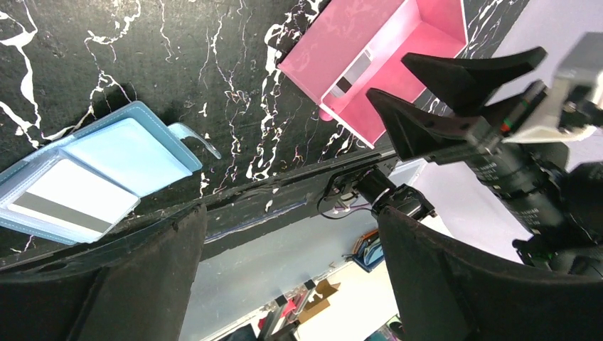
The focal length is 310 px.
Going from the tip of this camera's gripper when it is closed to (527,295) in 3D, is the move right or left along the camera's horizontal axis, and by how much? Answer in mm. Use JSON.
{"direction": "right", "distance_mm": 43}

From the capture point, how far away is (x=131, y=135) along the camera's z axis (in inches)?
9.69

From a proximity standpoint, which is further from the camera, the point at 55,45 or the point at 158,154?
the point at 158,154

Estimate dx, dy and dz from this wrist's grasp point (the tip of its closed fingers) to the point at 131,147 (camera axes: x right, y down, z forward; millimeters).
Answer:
(-136, -40, 108)

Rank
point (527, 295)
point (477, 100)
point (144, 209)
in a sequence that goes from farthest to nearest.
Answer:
1. point (144, 209)
2. point (477, 100)
3. point (527, 295)

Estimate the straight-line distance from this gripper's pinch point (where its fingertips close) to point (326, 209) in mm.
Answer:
496

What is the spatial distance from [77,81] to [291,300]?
2.865ft

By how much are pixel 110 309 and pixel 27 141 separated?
8.99 inches

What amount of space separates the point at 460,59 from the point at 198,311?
2.070 ft

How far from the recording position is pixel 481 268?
7.2 centimetres

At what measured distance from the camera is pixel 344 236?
0.85 metres

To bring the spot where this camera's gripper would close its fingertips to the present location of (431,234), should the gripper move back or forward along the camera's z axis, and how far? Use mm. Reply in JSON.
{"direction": "back", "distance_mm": 48}

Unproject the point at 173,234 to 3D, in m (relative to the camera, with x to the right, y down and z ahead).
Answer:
(-0.044, 0.022, 0.110)

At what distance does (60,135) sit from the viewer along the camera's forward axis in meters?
0.24

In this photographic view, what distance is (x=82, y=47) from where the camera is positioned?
0.21 m

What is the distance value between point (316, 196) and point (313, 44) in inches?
13.02

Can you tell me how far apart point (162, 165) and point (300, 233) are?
41.3cm

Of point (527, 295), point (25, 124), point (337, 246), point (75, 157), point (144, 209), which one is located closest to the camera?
point (527, 295)

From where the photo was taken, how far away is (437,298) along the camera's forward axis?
0.287 feet

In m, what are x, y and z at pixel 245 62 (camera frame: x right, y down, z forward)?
(-0.048, -0.106, 0.293)

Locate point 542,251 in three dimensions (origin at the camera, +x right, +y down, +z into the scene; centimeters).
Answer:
(21.7, 6.9, 26.6)

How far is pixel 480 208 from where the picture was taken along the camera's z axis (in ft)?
2.41

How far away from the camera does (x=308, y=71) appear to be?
11.49 inches

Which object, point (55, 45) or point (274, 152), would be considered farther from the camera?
point (274, 152)

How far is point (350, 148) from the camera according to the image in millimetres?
531

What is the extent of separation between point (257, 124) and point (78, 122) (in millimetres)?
175

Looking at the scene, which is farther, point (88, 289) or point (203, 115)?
point (203, 115)
